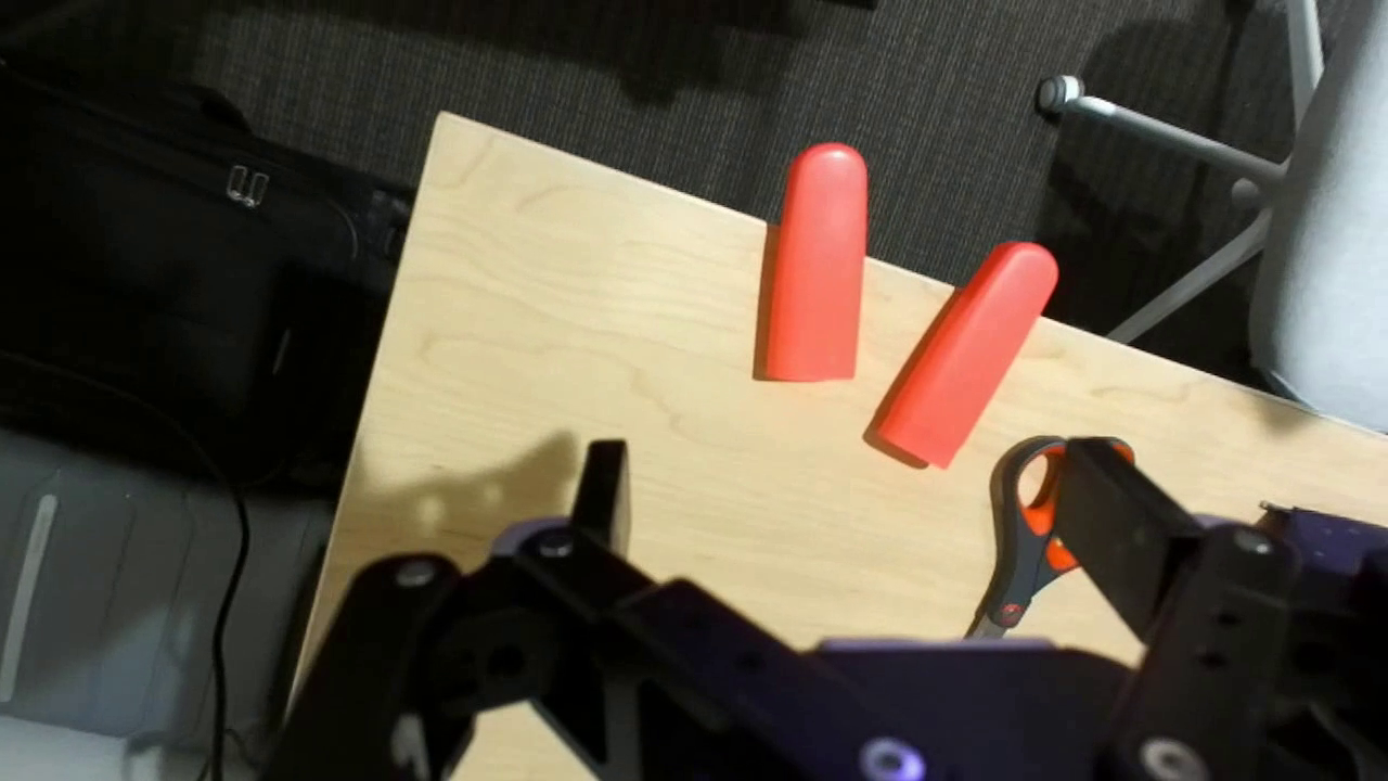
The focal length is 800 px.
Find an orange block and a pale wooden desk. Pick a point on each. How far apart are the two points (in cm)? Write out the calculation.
Orange block: at (819, 269), depth ≈ 36.4 cm
Pale wooden desk: at (651, 324), depth ≈ 36.9 cm
Difference in the image plane ≈ 8.1 cm
Depth difference = 36.9 - 36.4 = 0.5 cm
Total distance = sqrt(difference in the image plane^2 + depth difference^2) = sqrt(8.1^2 + 0.5^2) = 8.1 cm
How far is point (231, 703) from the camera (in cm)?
95.6
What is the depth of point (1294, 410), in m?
0.443
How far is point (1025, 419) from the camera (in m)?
0.416
